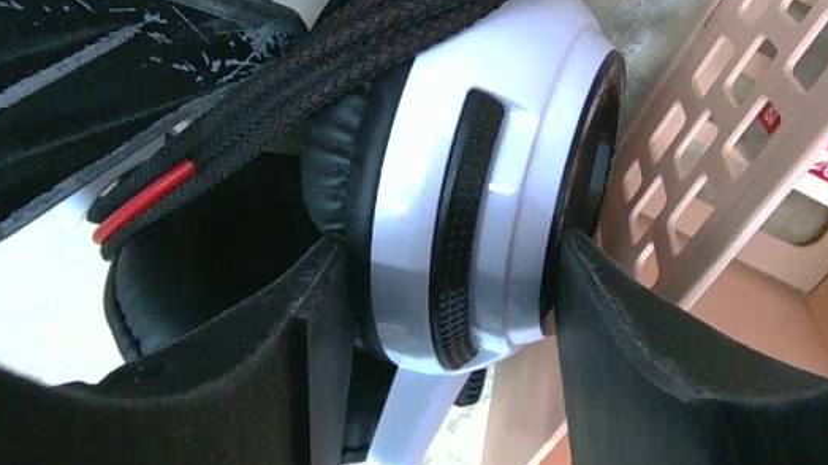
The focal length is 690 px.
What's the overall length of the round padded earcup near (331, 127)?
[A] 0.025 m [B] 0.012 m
[A]
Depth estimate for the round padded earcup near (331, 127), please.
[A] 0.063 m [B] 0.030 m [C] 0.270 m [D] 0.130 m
[D]
